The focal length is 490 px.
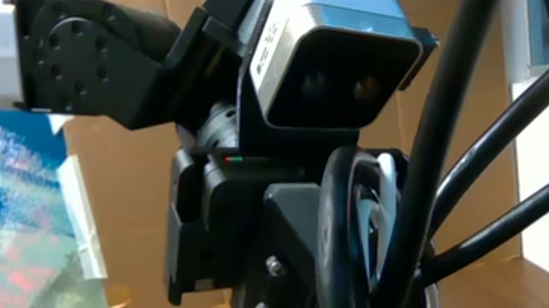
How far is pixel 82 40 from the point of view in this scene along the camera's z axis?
0.790ft

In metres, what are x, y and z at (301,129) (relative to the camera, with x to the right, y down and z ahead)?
(0.010, -0.009, 0.175)

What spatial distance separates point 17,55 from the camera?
0.25m

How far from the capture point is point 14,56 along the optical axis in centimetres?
25.3

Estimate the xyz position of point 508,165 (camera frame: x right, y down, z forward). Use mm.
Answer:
(456, 21, 906)

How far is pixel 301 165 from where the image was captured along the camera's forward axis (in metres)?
0.18

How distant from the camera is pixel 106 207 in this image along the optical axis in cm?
93.2

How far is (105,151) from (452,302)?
0.67 meters

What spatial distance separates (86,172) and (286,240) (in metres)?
0.84

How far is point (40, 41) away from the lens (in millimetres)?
249

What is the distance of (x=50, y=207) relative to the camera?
935 millimetres

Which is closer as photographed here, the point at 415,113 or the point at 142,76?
the point at 142,76

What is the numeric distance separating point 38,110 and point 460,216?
2.731 feet

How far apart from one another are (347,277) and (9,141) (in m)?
0.97

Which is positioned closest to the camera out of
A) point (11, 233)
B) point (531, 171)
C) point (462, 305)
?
point (462, 305)

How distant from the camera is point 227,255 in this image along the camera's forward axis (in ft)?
0.58

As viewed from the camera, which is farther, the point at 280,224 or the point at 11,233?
the point at 11,233

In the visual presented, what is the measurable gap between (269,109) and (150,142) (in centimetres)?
78.9

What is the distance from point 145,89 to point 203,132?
3.2cm

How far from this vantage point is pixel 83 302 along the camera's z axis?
0.95m

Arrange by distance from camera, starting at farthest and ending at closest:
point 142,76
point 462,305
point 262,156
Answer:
1. point 462,305
2. point 142,76
3. point 262,156

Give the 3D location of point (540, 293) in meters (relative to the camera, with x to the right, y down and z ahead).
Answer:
(0.448, 0.235, 0.761)

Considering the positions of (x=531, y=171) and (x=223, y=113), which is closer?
(x=223, y=113)
